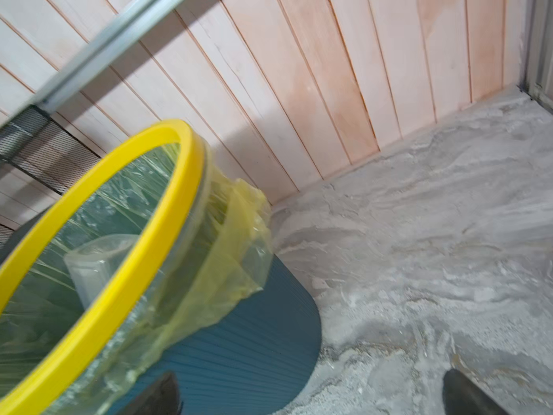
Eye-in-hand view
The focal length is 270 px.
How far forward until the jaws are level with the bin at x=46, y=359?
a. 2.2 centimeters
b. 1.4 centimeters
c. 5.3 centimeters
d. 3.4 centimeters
d. 3.4 centimeters
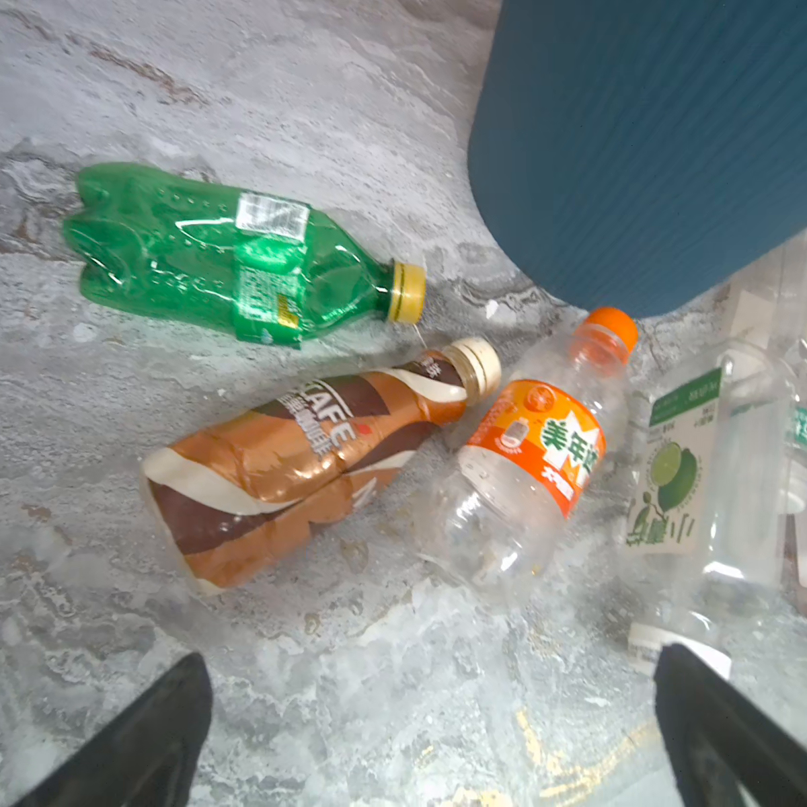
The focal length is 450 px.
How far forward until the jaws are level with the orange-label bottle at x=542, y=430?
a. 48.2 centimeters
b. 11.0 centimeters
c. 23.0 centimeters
b. 11.0 centimeters
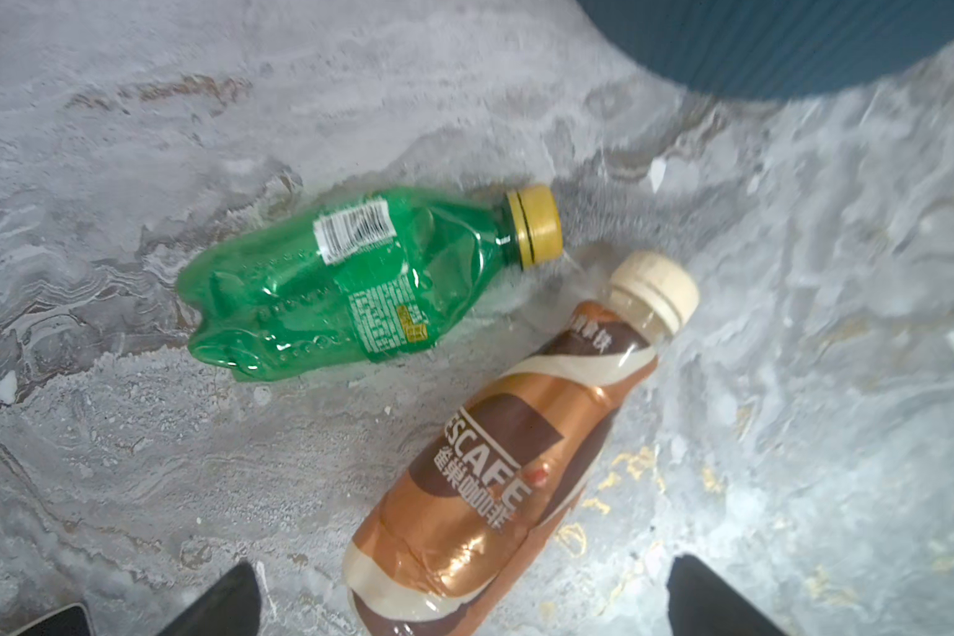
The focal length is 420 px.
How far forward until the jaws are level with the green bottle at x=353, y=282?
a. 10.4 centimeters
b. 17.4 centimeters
a. 10.4 centimeters
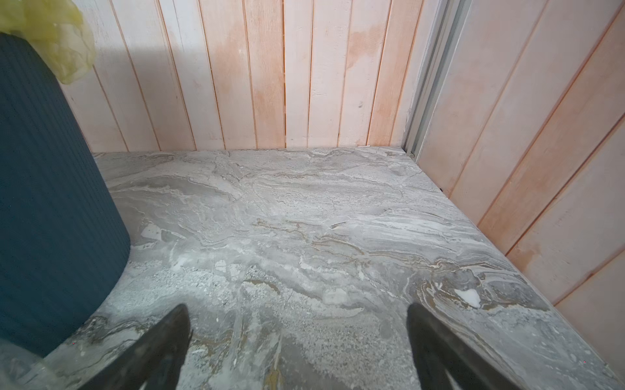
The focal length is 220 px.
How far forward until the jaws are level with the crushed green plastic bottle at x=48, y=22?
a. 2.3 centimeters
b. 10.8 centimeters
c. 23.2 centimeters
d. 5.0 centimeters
b. 10.8 centimeters
